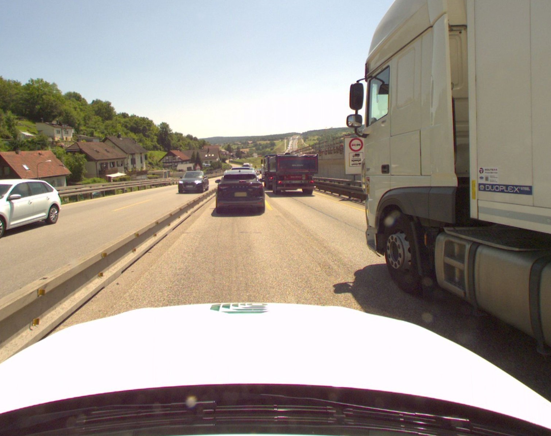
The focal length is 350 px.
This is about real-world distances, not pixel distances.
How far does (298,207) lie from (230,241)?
7.25 m

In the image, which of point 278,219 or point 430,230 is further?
point 278,219

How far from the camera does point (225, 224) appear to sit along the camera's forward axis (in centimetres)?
1013

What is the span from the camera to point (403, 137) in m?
4.25

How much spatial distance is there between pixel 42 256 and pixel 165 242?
2.39 m

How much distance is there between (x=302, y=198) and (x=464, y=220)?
15.7 m

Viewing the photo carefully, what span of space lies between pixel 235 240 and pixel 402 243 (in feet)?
13.3

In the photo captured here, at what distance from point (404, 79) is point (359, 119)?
1006mm

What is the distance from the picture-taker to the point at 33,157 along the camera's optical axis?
5532 centimetres

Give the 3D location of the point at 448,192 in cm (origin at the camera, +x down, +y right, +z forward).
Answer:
(-25, 156, 344)

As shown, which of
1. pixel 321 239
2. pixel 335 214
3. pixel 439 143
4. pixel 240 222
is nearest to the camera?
pixel 439 143

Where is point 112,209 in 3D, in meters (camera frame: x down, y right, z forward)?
(-0.35, -7.11, 14.66)

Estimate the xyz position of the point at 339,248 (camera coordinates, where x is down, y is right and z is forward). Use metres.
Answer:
(0.55, 1.17, 7.04)

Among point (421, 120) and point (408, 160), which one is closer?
point (421, 120)

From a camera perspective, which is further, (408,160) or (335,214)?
(335,214)

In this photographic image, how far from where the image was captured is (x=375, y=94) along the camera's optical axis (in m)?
5.17

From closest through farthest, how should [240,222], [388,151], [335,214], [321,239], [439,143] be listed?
1. [439,143]
2. [388,151]
3. [321,239]
4. [240,222]
5. [335,214]

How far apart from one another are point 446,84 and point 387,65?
156cm

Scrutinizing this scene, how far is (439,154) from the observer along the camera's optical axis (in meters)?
3.58

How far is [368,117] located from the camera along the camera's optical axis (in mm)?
5080

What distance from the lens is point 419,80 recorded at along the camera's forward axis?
387 cm

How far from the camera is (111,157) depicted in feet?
237

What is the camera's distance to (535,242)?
9.66 ft
